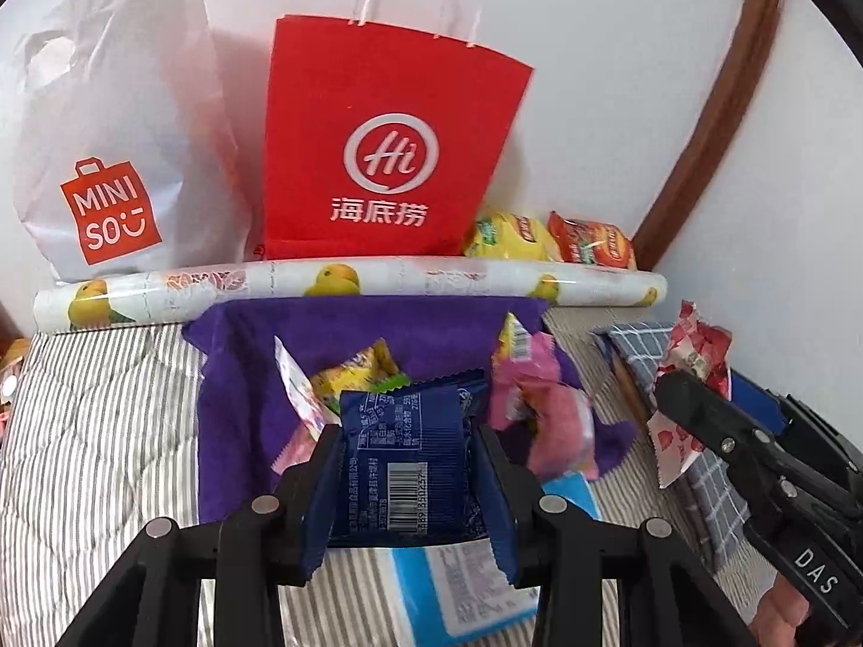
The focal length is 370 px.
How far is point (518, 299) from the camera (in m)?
0.40
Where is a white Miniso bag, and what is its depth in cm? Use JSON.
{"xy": [130, 160], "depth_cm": 19.9}
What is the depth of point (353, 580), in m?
0.22
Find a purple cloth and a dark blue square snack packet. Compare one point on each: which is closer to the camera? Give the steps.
Purple cloth: at (435, 335), depth ≈ 37.4 cm
Dark blue square snack packet: at (405, 486), depth ≈ 10.5 cm
Comparison: 10.5 < 37.4
Answer: dark blue square snack packet
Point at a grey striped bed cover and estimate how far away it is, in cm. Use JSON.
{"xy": [100, 448], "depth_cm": 21.8}
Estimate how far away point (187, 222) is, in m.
0.27
